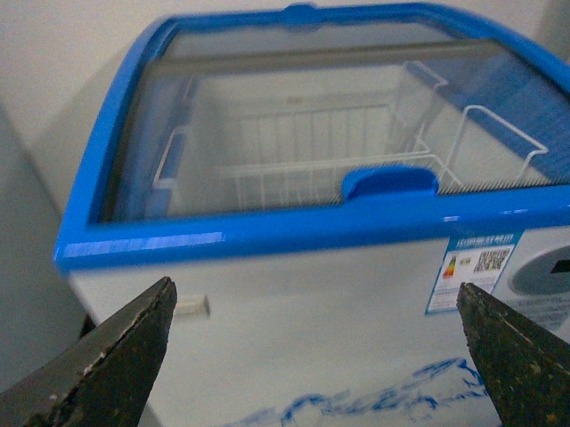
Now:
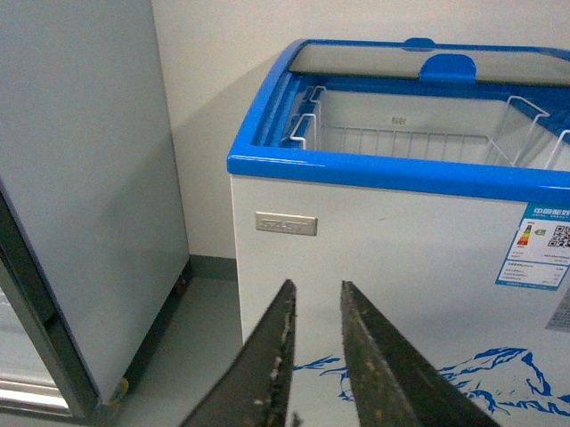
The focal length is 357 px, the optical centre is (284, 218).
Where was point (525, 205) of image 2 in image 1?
[447, 239]
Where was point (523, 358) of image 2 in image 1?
[457, 365]
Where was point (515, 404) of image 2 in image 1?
[454, 397]
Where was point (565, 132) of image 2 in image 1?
[469, 108]
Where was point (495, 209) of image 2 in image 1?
[416, 250]
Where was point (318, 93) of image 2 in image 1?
[194, 88]
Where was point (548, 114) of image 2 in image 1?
[446, 81]
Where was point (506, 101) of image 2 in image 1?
[402, 66]
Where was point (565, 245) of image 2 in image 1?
[491, 267]
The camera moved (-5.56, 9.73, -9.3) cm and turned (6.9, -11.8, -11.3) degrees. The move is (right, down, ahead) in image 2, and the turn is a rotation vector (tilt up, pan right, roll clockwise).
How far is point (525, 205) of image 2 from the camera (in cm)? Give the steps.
Match in image 1: (447, 239)
Lens distortion: small
Without the rotation = (447, 239) rotated by (-6.9, 11.8, 11.3) degrees = (538, 333)
Disparity in y = 333 - 205 = 128 px
Pixels from centre = 333 - 218 = 115 px
Depth = (focal length · move down - pixels from centre · move ahead) / disparity = (357 · 9.73 - 115 · (-9.3)) / 128 = (3473.61 - (-1069.5)) / 128 = 4543.11 / 128 = 35.5 cm
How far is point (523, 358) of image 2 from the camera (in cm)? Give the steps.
Match in image 1: (457, 365)
Lens distortion: small
Without the rotation = (457, 365) rotated by (-6.9, 11.8, 11.3) degrees = (530, 489)
Disparity in y = 489 - 358 = 131 px
Pixels from centre = 489 - 218 = 271 px
Depth = (focal length · move down - pixels from centre · move ahead) / disparity = (357 · 9.73 - 271 · (-9.3)) / 131 = (3473.61 - (-2520.3)) / 131 = 5993.91 / 131 = 45.8 cm
